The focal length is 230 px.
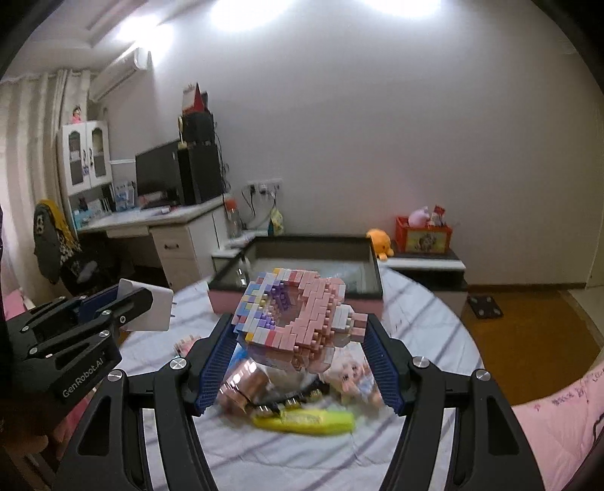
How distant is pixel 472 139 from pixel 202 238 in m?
1.767

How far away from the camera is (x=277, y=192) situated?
4.780ft

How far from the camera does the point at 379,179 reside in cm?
128.3

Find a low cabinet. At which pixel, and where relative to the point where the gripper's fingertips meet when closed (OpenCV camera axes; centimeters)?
(426, 260), offset (69.8, -2.9, 99.2)

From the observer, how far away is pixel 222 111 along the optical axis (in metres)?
1.279

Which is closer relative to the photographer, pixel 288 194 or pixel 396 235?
pixel 396 235

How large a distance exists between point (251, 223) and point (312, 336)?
5.076ft

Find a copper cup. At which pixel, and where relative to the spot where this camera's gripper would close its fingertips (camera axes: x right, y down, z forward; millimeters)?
(243, 387), offset (-55, 93, 77)

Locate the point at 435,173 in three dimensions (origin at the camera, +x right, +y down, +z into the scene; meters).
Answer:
(0.851, -0.522, 1.179)

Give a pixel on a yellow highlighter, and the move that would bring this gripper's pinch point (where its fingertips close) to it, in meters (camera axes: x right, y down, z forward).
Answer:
(305, 419), offset (0.008, 0.122, 0.061)

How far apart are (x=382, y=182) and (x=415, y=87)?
67.1cm

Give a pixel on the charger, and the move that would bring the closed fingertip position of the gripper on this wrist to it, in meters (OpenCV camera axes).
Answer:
(161, 309), offset (-0.114, 0.005, 0.038)

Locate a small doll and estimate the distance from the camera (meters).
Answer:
[350, 377], 0.215 meters

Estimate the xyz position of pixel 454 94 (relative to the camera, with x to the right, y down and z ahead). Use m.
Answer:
(0.975, -1.018, 0.914)

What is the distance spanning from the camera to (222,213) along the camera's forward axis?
4.638ft

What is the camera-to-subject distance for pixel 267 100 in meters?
1.202

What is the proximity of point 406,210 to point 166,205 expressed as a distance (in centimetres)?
159.4

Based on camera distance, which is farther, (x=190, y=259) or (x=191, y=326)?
(x=190, y=259)

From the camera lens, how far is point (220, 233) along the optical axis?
1400 millimetres

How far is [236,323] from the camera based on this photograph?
100 mm

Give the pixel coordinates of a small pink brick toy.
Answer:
(185,346)

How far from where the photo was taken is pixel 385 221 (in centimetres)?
138.5

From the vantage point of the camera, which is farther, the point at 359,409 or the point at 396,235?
the point at 396,235
